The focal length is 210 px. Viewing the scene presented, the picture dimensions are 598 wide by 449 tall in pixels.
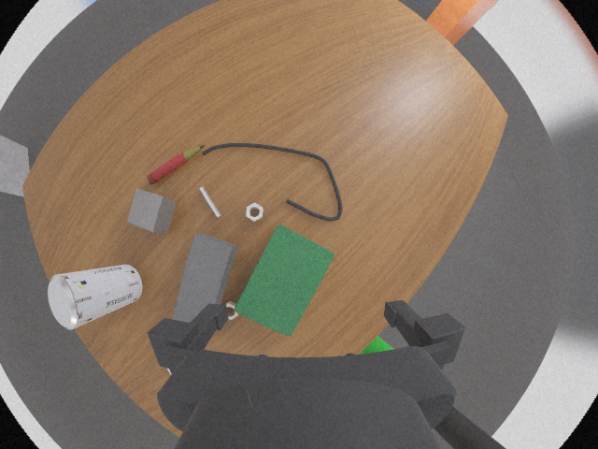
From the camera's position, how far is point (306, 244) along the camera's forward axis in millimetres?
237

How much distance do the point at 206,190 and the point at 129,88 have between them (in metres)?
0.275

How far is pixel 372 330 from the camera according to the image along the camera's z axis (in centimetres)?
26.9

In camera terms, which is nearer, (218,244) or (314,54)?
(218,244)

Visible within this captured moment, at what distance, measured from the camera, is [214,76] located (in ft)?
0.866

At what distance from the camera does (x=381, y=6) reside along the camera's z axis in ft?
1.123

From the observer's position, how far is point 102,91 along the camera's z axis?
0.231 m

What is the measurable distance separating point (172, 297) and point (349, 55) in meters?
0.488

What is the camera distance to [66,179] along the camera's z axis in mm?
214

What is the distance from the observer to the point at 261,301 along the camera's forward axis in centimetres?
22.6

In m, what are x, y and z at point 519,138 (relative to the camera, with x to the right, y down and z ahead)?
(2.405, -0.931, 1.284)

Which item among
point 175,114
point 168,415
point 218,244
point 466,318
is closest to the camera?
point 168,415

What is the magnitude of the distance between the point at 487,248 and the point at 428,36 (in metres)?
1.344

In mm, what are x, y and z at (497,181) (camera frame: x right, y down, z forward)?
(1536, -336, 1122)

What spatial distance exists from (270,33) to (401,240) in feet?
1.411

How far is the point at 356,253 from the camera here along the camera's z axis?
0.273 metres

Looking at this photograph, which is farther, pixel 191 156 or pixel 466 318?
pixel 466 318

